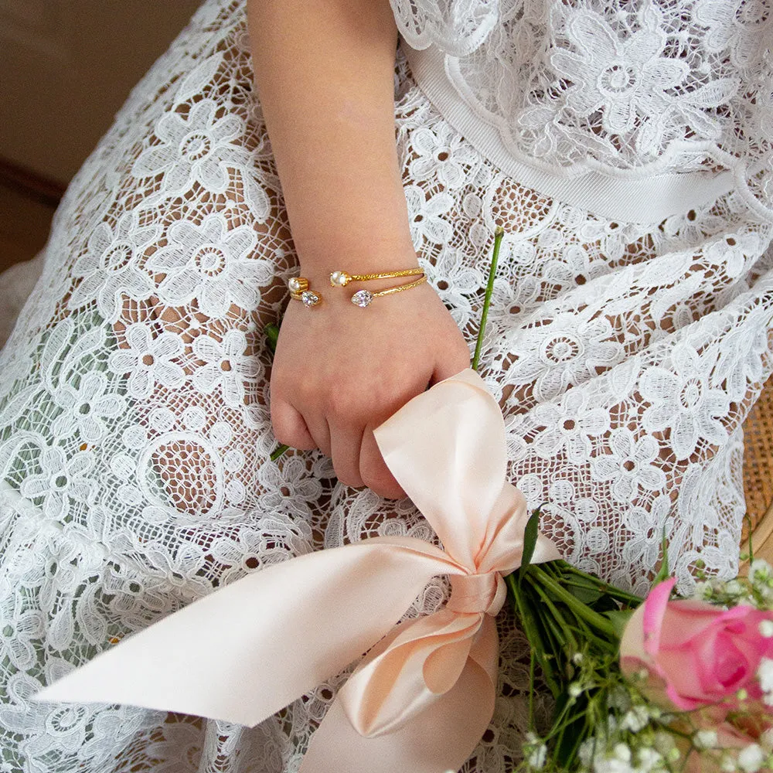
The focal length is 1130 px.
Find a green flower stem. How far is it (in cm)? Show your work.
Pixel: (488, 294)
Opposite edges: (475, 369), (501, 226)
Apparent size = sqrt((501 - 475)^2 + (369 - 226)^2) = 145 px
Real size: about 4.9 cm
Distance from the camera = focal length * real size / apparent size = 1130 * 4.9 / 145 = 38.2 cm
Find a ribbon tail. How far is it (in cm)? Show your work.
Pixel: (263, 633)
Opposite edges: (38, 698), (452, 562)
Apparent size = sqrt((452 - 38)^2 + (698 - 562)^2) = 436 px
Real size: about 12.7 cm
Distance from the camera = focal length * real size / apparent size = 1130 * 12.7 / 436 = 32.9 cm
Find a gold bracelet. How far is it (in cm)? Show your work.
Pixel: (368, 277)
Opposite edges: (331, 286), (426, 278)
Apparent size = sqrt((426 - 331)^2 + (286 - 278)^2) = 95 px
Real size: about 3.1 cm
Distance from the camera = focal length * real size / apparent size = 1130 * 3.1 / 95 = 36.9 cm
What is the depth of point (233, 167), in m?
0.39
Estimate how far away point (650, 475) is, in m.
0.36
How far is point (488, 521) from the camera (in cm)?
33.6
